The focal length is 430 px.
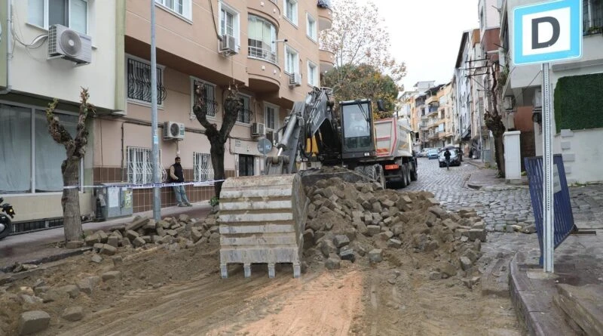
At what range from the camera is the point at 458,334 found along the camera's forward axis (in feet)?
12.9

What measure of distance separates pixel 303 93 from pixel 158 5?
1132 cm

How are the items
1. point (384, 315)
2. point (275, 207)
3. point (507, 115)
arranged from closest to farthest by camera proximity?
point (384, 315)
point (275, 207)
point (507, 115)

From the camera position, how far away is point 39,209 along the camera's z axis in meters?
10.4

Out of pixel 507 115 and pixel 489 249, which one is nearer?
pixel 489 249

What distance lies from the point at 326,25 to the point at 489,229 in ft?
72.6

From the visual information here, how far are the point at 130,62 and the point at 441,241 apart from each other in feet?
35.0

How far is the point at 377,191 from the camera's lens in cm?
1005

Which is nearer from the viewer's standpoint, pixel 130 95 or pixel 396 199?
pixel 396 199

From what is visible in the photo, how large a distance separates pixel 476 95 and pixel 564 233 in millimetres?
43526

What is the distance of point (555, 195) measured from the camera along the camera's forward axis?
18.0ft

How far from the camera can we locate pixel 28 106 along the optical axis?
1041cm

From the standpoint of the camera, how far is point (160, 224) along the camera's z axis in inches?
355

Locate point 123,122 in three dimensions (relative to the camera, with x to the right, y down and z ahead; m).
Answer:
(-5.23, -1.33, 12.65)

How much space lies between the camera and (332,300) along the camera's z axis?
4918 millimetres

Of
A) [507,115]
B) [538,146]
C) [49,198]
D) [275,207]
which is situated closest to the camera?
[275,207]

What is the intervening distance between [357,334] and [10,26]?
9.53 meters

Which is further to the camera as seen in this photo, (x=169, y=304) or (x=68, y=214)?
(x=68, y=214)

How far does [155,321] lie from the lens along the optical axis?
4527 mm

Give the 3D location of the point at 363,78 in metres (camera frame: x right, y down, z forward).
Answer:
(4.67, -6.74, 32.28)

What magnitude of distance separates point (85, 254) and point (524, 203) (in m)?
10.6

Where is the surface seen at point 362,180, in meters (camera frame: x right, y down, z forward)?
(1.62, 0.34, 11.30)

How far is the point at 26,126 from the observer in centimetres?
1045
